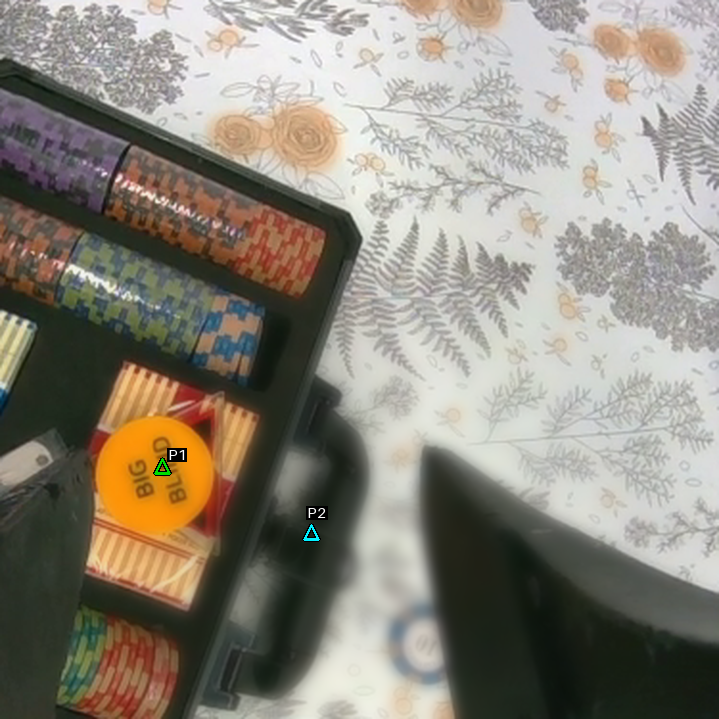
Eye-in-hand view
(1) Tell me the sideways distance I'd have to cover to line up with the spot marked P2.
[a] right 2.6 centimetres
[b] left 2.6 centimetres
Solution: a
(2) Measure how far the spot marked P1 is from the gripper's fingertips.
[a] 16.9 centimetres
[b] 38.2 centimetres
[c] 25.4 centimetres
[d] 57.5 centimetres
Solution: a
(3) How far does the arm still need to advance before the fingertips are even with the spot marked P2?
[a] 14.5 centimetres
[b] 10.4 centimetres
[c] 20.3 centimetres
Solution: b
